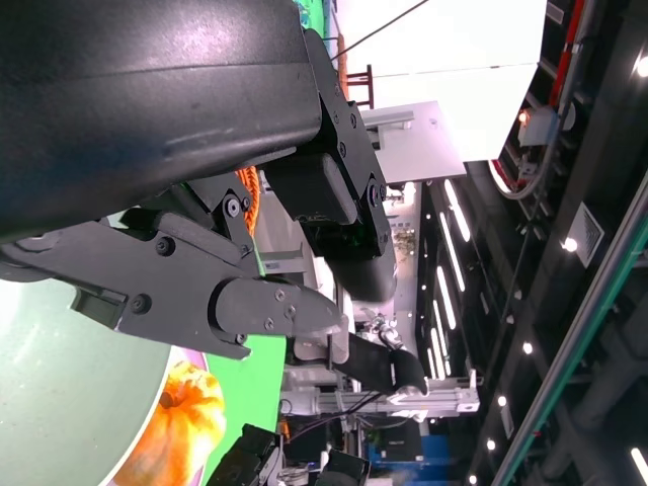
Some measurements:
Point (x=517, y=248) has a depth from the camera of 463.6 centimeters.
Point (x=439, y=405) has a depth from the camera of 234.1 centimeters.
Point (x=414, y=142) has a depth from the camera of 138.6 centimeters.
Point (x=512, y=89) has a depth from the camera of 194.9 centimeters.
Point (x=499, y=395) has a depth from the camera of 477.4 centimeters.
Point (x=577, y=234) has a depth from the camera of 324.3 centimeters.
